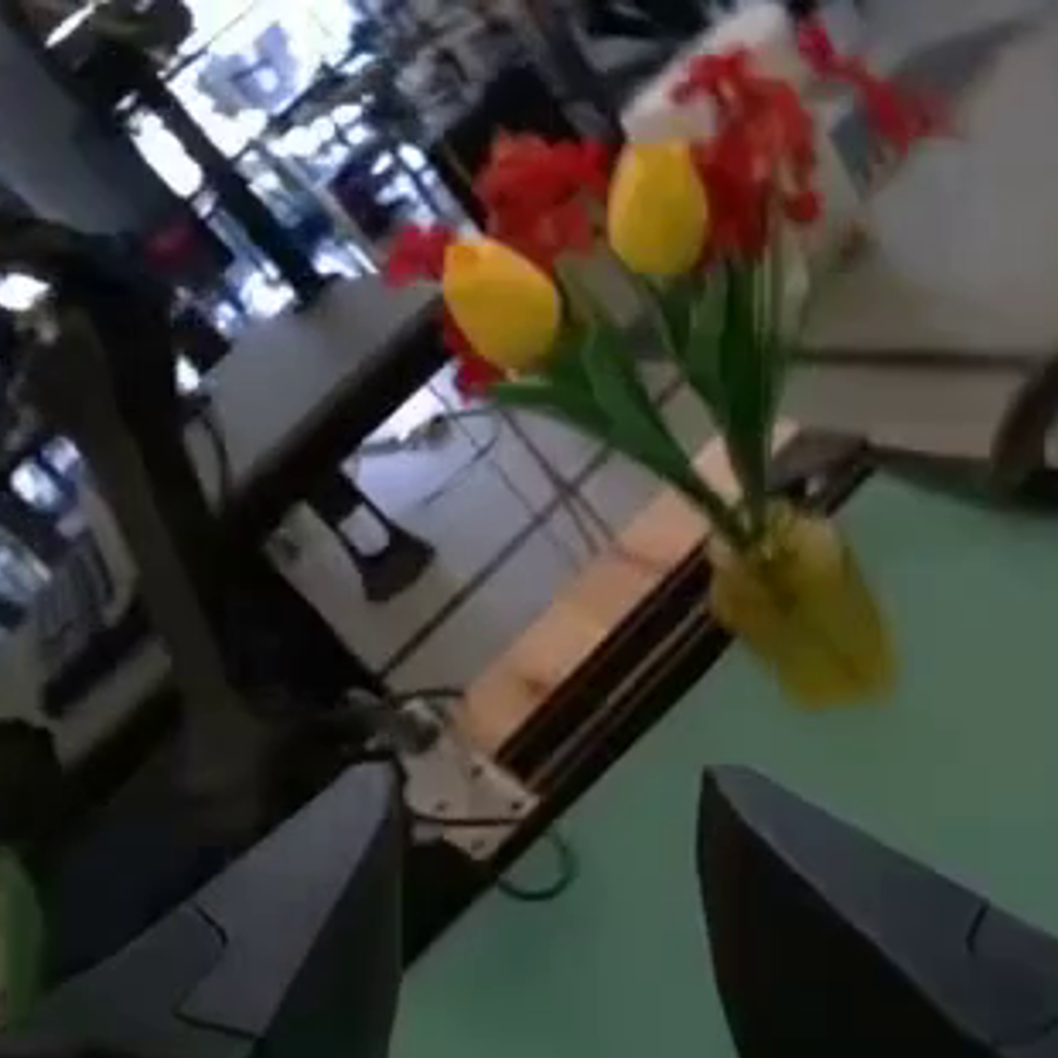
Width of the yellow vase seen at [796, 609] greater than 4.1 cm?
Yes.
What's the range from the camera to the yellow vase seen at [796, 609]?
0.533 m.
